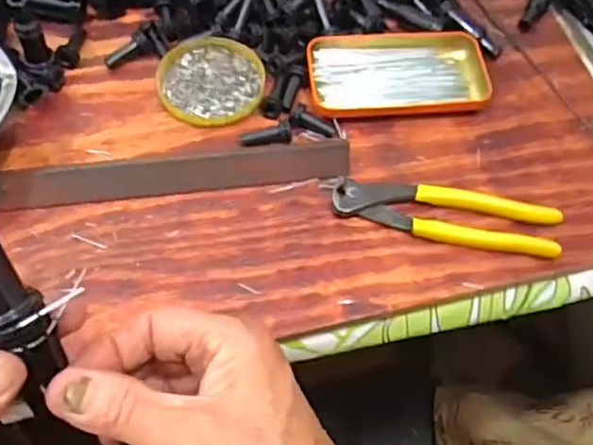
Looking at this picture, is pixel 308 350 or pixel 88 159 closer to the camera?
pixel 308 350

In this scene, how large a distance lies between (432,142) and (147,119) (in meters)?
0.23

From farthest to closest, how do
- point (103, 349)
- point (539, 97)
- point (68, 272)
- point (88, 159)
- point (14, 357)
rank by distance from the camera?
point (539, 97)
point (88, 159)
point (68, 272)
point (103, 349)
point (14, 357)

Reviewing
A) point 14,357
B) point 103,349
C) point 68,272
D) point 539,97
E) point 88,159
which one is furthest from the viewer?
point 539,97

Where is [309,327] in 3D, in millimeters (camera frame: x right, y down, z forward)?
(9, 69, 413)

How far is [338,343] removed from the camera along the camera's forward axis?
43.4 centimetres

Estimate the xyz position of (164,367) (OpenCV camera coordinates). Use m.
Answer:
(-0.061, 0.068, 0.294)

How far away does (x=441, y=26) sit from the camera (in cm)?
53.3

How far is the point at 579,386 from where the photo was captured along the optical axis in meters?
1.04

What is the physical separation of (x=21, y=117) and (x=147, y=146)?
103 mm

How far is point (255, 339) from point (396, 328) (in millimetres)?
201

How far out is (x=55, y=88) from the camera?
1.650 ft

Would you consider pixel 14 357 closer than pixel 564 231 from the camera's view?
Yes

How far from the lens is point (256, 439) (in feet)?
0.78

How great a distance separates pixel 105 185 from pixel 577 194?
355mm

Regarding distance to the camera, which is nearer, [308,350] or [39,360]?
[39,360]

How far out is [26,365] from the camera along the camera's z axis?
0.24m

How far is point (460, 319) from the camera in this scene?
1.468 feet

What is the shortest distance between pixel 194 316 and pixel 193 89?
285 millimetres

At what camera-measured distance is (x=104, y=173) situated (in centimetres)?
45.7

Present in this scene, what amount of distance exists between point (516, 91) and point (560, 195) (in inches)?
4.24

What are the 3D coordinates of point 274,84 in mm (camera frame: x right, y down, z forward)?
(-18, -112, 508)

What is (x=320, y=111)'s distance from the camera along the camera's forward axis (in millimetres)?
493
